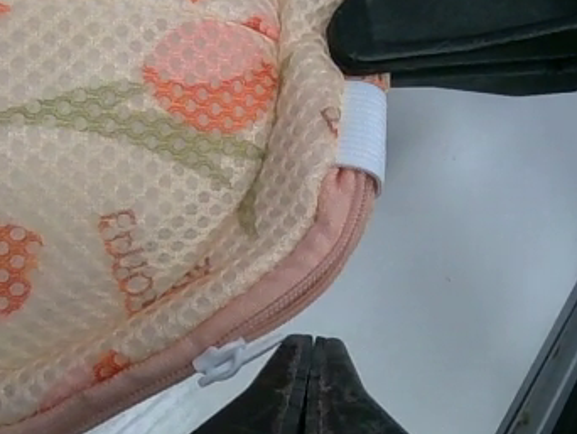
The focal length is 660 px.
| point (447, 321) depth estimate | 324 millimeters |
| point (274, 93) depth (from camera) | 139 millimeters |
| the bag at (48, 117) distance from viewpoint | 118 millimeters |
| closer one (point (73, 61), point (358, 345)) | point (73, 61) |
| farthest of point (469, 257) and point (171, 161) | point (469, 257) |
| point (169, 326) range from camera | 117 millimeters |
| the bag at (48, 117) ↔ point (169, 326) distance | 41 millimeters |
